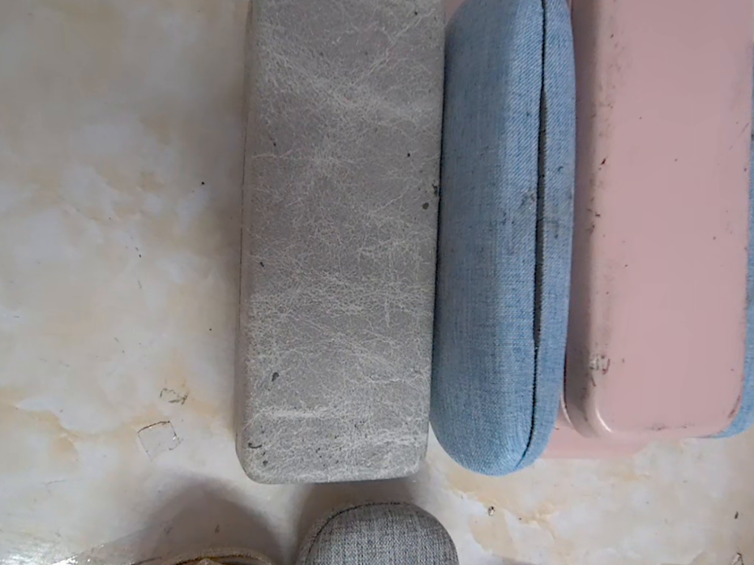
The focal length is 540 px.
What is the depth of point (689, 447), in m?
0.258
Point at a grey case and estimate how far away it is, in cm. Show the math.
Position in the image: (344, 64)
Endpoints: (243, 220), (436, 226)
Size in pixels = sqrt((436 - 243)^2 + (226 - 220)^2) = 193 px
Physical size: about 6.5 cm
Distance = focal length * physical size / size in pixels = 540 * 6.5 / 193 = 18.2 cm
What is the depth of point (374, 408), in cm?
18.1
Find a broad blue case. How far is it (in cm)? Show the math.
Position in the image: (506, 159)
Endpoints: (440, 221), (571, 226)
Size in pixels = sqrt((571 - 440)^2 + (226 - 221)^2) = 131 px
Physical size: about 4.1 cm
Distance = focal length * physical size / size in pixels = 540 * 4.1 / 131 = 16.9 cm
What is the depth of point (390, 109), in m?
0.180
